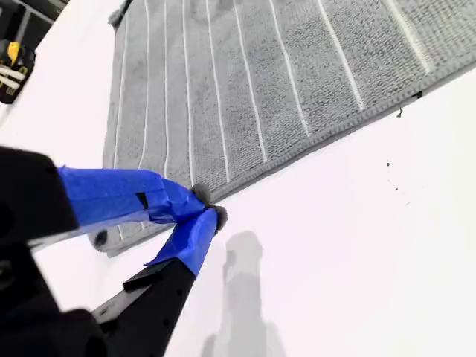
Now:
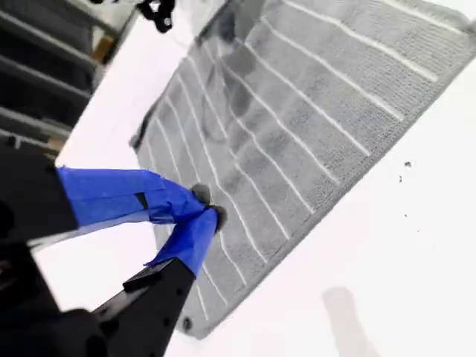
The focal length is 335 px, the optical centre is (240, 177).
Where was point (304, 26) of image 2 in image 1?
out of view
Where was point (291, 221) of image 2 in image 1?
[238, 162]
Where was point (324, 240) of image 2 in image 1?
[266, 197]
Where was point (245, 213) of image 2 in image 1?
[196, 138]
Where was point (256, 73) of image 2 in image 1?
out of view
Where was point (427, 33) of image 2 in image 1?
out of view
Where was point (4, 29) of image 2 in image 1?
out of view
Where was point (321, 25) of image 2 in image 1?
out of view
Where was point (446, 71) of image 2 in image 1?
out of view
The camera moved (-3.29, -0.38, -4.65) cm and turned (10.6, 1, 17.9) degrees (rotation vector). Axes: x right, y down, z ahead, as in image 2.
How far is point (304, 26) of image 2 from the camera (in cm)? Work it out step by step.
Match in image 1: out of view, so can't triangulate
Depth ≈ 24.0 cm
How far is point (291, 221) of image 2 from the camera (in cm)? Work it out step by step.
Match in image 1: (238, 162)
Lens distortion: small
Corrected for the turn = (238, 162) rotated by (-10.6, -1, -17.9) degrees = (237, 226)
Disparity in x = 237 - 291 = -54 px
Pixels from centre = 237 - 240 = -3 px
Depth = (focal length * move right - pixels from centre * move ahead) / disparity = (335 * (-3.29) - (-3) * (-4.65)) / (-54) = (-1102.15 - 13.95) / (-54) = -1116.1 / (-54) = 20.7 cm
